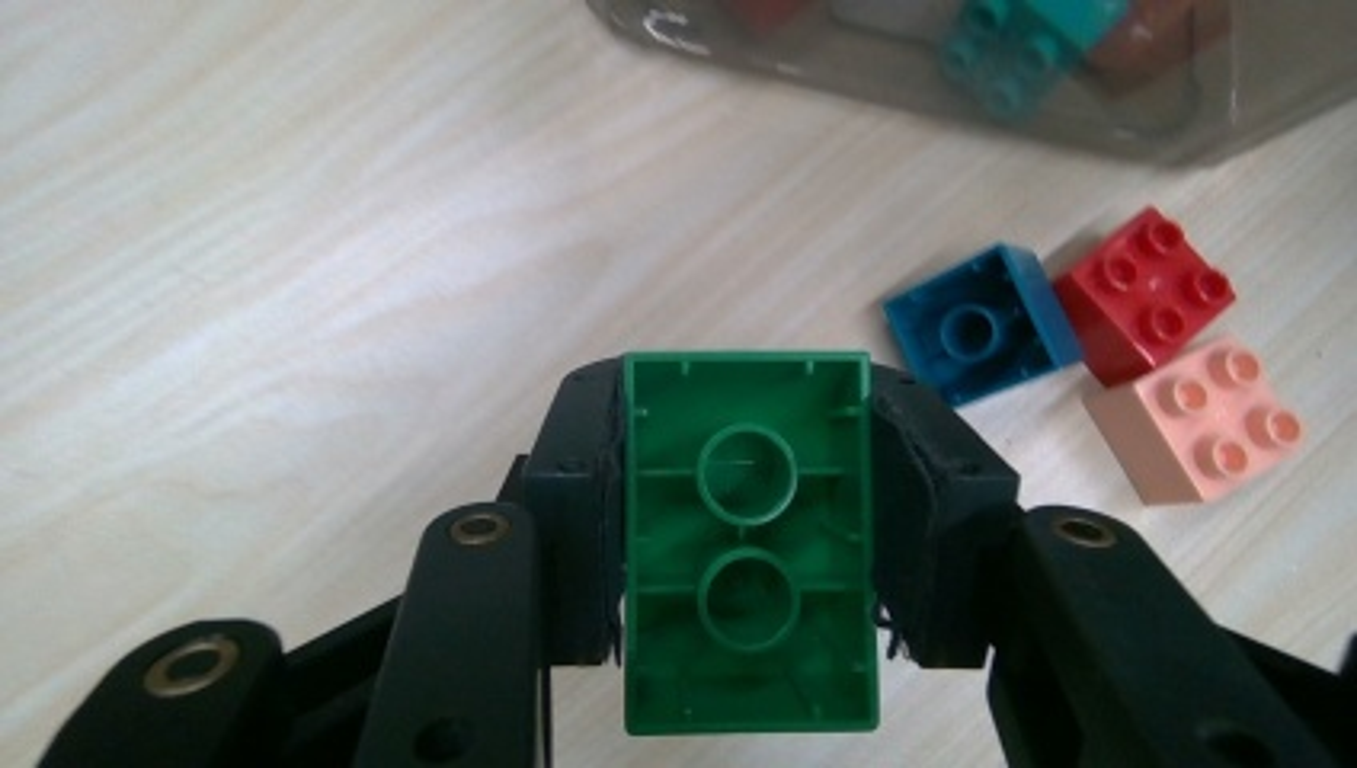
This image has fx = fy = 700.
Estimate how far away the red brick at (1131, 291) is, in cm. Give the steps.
Actual span ≈ 3.2 cm
Opposite edges: (1096, 250), (1181, 350)
Apparent span = sqrt((1181 - 1096)^2 + (350 - 250)^2) = 131 px
Depth = focal length * actual span / apparent span = 700 * 3.2 / 131 = 17.1 cm
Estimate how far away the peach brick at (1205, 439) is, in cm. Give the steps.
Actual span ≈ 3.0 cm
Opposite edges: (1169, 367), (1229, 487)
Apparent span = sqrt((1229 - 1169)^2 + (487 - 367)^2) = 134 px
Depth = focal length * actual span / apparent span = 700 * 3.0 / 134 = 15.7 cm
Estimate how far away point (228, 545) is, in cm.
16.2
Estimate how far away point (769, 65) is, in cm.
19.5
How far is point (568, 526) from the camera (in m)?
0.077
